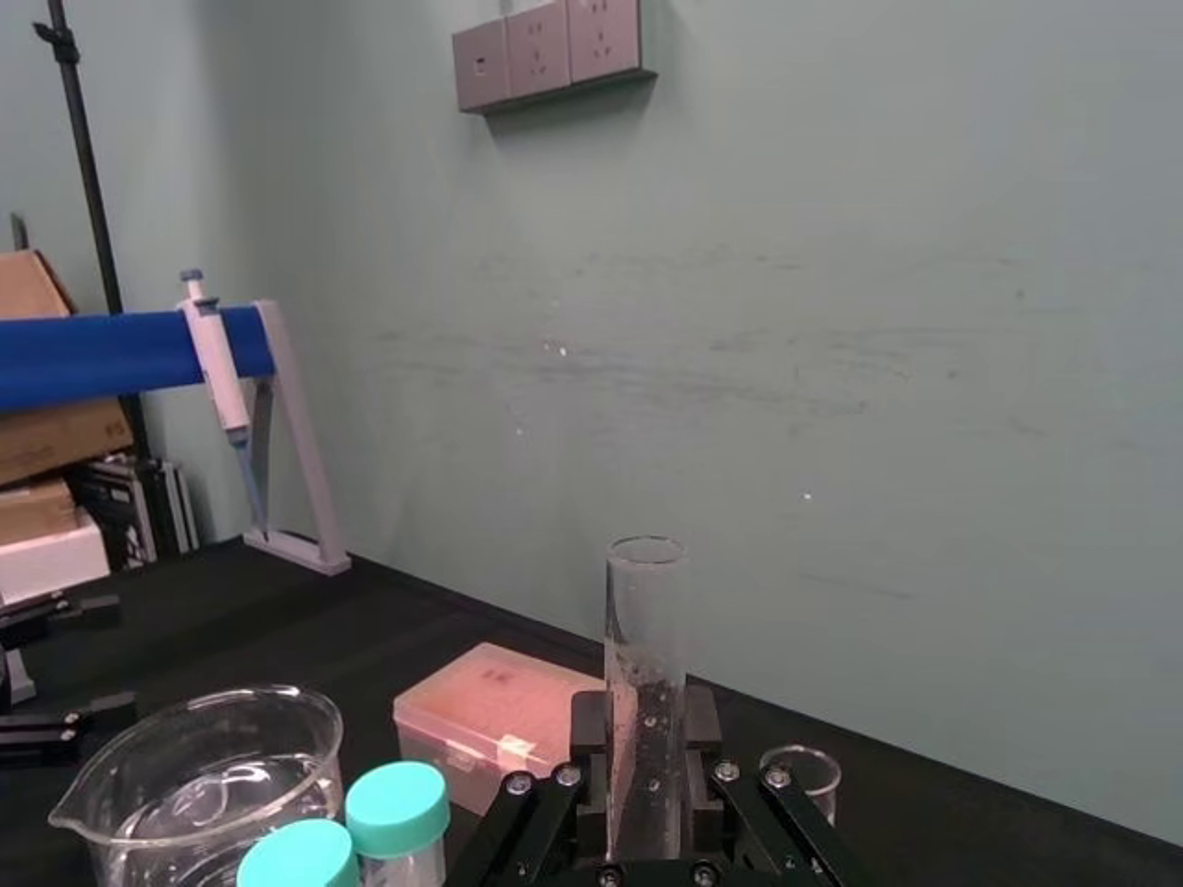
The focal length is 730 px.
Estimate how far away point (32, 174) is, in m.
1.839
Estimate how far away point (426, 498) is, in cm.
114.7
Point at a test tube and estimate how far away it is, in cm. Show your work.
Location: (396, 808)
Endpoints: (348, 824), (446, 824)
Size in the image = 446 - 348 = 98 px
Actual size ~ 3.2 cm
Distance from the camera = focal length * actual size / size in the image = 730 * 3.2 / 98 = 23.8 cm
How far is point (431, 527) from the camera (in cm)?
115.6
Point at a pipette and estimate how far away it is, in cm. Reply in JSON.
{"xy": [207, 331], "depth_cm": 64.4}
